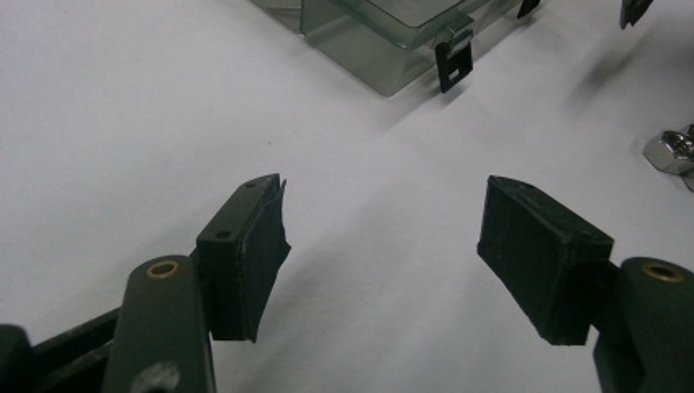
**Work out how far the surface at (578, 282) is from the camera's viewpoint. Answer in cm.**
It's 6.9cm away.

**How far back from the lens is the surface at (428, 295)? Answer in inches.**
Approximately 5.3in.

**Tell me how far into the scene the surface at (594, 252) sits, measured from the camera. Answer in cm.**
Roughly 6.7cm from the viewpoint.

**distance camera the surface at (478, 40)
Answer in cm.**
Its depth is about 23.2cm.

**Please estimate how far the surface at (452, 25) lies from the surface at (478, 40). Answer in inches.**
Looks like 3.0in.

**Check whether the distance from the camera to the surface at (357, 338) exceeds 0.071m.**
Yes.

